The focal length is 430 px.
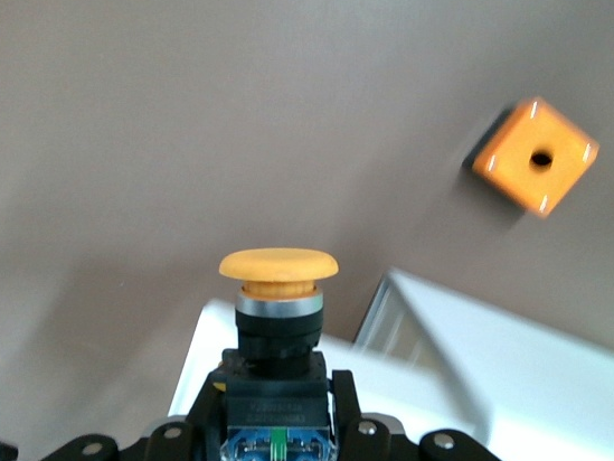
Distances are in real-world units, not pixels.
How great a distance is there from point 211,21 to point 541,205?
36.6 cm

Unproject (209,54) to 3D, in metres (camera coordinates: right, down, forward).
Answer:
(-0.098, -0.178, 0.438)

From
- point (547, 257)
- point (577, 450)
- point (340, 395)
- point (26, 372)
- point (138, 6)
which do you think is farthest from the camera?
point (26, 372)

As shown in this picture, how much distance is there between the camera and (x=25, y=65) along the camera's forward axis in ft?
1.448

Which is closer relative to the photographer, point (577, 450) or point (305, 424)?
point (305, 424)

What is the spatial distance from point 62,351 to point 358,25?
1.619 ft

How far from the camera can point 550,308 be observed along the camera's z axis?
49.1cm

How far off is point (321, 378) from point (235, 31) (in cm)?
38.9

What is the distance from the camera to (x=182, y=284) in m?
0.489

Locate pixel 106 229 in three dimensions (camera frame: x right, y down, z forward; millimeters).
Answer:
(-221, -1, 476)

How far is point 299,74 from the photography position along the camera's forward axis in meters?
0.441

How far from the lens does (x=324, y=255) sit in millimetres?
153

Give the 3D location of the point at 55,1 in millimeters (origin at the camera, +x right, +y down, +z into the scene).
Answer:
(-250, -227, 429)

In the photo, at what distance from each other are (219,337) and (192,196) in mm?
248

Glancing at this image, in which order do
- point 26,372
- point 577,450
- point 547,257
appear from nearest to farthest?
point 577,450 → point 547,257 → point 26,372

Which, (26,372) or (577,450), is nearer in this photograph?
(577,450)

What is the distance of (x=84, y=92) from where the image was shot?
44.7 centimetres

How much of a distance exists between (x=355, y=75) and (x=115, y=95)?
0.247 metres

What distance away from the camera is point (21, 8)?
43.0 cm

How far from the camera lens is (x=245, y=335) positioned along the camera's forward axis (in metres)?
0.146

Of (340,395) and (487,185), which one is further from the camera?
(487,185)

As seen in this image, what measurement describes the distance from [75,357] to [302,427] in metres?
0.467

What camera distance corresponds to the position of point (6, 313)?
498 mm
